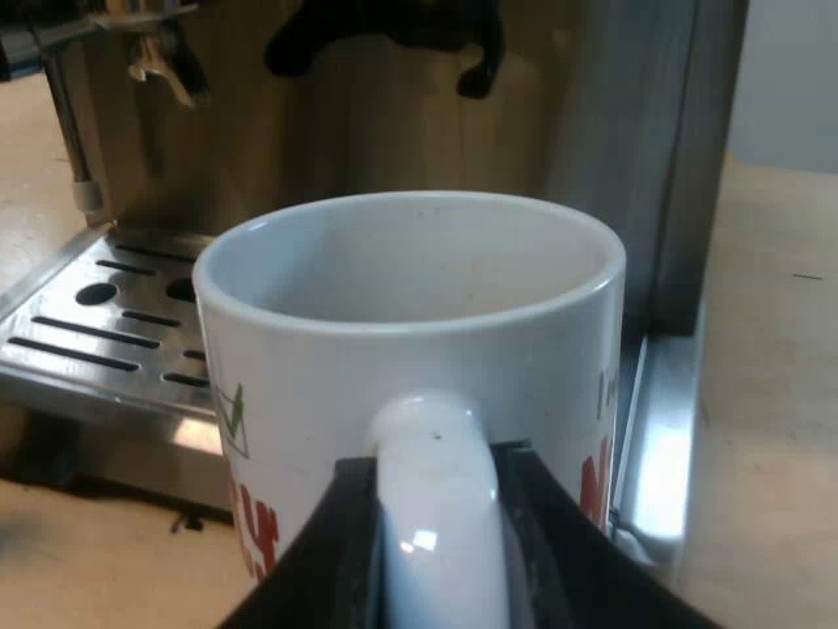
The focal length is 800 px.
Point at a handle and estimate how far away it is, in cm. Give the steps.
Position in the image: (437, 478)
Edge pixels: (384, 517), (501, 508)
Apparent size = sqrt((501 - 384)^2 + (517 - 508)^2) = 117 px
Real size ≈ 1.4 cm
Distance from the camera = focal length * real size / apparent size = 800 * 1.4 / 117 = 9.6 cm
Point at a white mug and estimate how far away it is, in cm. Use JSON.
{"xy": [411, 330], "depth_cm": 12.0}
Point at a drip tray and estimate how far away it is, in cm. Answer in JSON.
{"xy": [102, 346], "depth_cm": 36.1}
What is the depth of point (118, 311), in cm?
38.3
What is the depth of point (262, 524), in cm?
15.0
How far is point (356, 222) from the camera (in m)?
0.186
